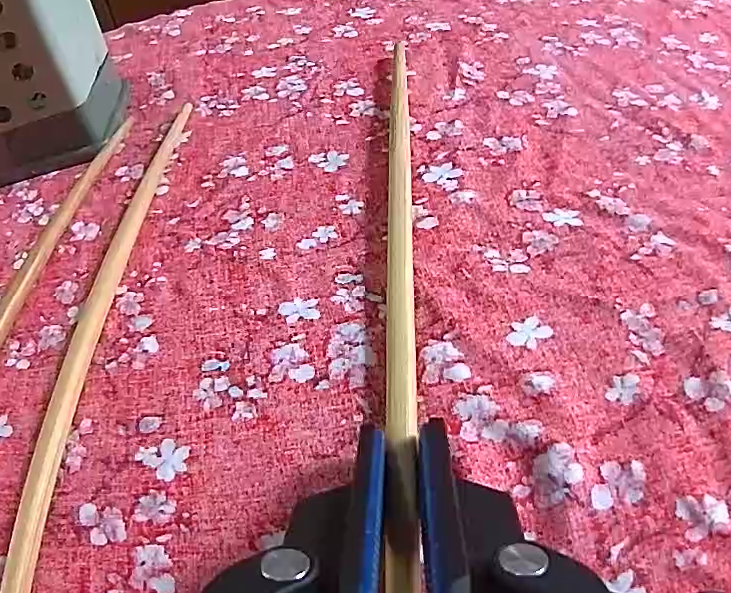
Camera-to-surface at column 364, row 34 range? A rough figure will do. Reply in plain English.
About 257 mm from the camera.
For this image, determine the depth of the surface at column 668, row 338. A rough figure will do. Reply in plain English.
It's roughly 137 mm from the lens.
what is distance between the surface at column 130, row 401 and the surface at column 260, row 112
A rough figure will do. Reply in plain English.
It's about 125 mm.
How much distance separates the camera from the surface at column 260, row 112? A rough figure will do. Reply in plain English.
Around 225 mm.
